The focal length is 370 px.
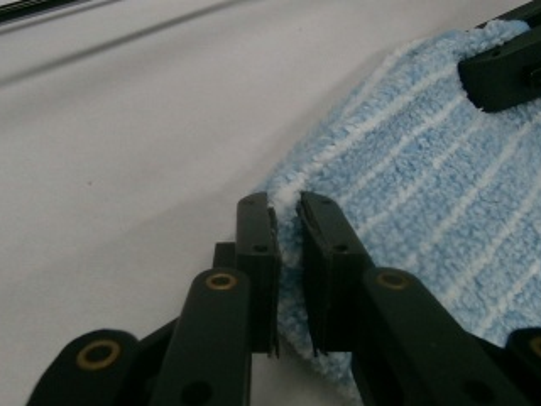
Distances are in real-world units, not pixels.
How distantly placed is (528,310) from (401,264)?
1.32 inches

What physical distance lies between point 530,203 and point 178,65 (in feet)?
0.412

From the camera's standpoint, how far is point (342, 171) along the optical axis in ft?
0.352

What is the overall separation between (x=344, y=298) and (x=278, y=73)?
0.103m

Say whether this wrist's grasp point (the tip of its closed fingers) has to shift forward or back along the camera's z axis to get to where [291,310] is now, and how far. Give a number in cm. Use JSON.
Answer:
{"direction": "back", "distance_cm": 2.3}

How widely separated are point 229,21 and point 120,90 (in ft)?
0.189

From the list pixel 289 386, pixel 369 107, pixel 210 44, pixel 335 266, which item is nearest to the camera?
pixel 335 266

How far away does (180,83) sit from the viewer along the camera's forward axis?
5.23 inches

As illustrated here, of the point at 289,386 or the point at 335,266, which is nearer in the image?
the point at 335,266

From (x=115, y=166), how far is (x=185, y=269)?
0.131 ft

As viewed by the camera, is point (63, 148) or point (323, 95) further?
point (323, 95)

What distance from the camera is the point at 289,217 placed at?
0.098 m

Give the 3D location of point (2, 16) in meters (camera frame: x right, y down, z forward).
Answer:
(-0.095, -0.067, 0.123)

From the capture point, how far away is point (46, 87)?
4.63 inches

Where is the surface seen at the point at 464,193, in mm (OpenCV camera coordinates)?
(56, -3, 111)

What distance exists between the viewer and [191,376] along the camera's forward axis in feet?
0.158

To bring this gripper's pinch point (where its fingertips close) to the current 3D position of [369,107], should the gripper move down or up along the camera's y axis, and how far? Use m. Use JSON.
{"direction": "up", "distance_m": 0.038}

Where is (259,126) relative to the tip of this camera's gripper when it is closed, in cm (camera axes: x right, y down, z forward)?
(-0.6, -3.6, 2.1)

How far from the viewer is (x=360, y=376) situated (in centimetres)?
7.4

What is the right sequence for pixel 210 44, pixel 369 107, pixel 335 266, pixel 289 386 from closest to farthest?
pixel 335 266, pixel 289 386, pixel 369 107, pixel 210 44

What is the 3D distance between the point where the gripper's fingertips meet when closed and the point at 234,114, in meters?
0.047

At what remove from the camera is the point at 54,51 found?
124mm

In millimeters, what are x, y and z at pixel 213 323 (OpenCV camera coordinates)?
(-9, 19, 58)

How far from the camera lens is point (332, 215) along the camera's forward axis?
87 millimetres

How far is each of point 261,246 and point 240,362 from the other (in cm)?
3.1

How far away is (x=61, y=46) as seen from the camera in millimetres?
125

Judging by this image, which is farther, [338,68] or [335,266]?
[338,68]
